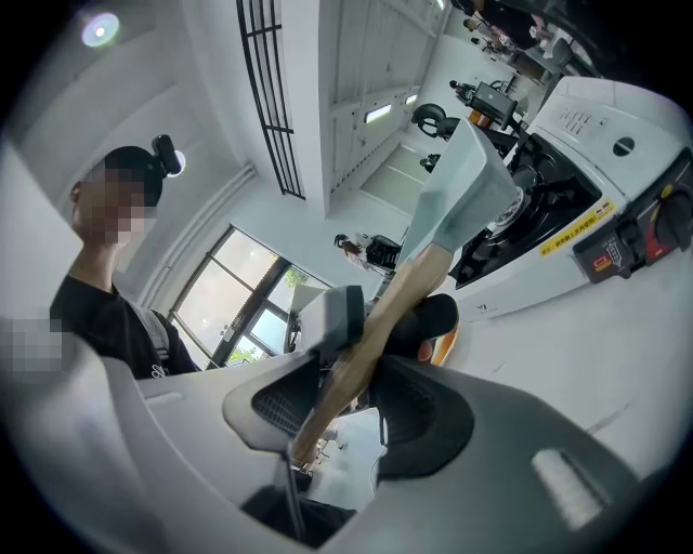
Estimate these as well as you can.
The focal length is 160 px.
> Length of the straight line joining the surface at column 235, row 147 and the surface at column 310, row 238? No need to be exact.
2.7 meters.
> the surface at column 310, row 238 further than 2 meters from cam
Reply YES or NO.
YES.
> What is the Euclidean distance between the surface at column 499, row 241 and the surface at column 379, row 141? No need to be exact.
5.3 meters.
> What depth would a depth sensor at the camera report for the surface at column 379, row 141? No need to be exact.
3.9 meters.
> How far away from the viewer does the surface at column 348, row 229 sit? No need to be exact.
3.3 meters.
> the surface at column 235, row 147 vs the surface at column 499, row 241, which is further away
The surface at column 235, row 147.
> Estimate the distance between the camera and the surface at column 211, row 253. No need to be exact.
3.1 meters.
